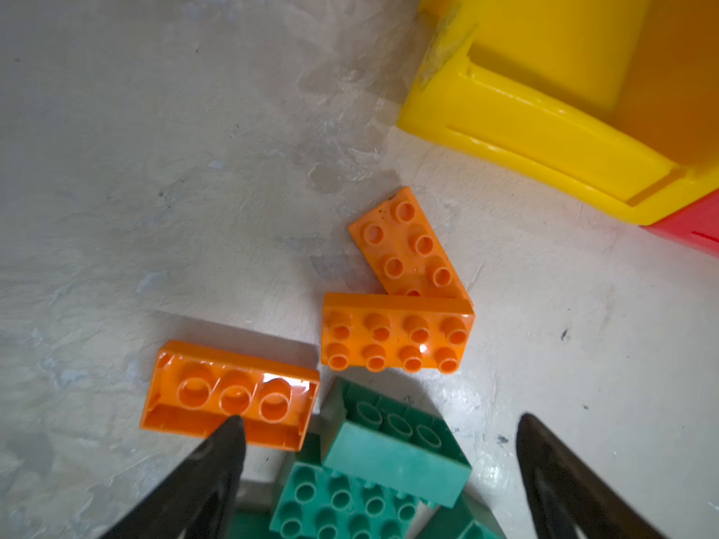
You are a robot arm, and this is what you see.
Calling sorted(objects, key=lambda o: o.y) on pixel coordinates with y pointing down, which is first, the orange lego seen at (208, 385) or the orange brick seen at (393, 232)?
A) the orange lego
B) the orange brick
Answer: B) the orange brick
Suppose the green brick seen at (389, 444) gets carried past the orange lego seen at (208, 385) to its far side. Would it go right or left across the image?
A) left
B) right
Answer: A) left
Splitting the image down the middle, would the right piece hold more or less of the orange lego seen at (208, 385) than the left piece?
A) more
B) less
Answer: B) less
